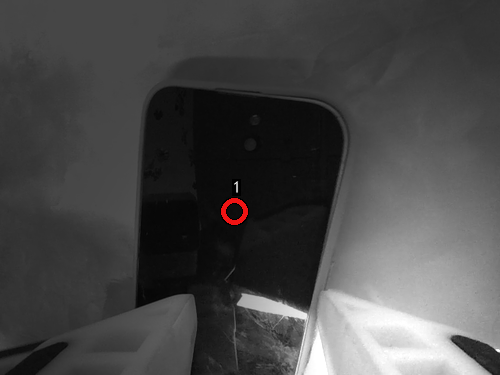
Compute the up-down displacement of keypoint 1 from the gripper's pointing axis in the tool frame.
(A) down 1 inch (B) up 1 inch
B
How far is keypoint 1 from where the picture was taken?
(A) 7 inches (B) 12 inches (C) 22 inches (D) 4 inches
D
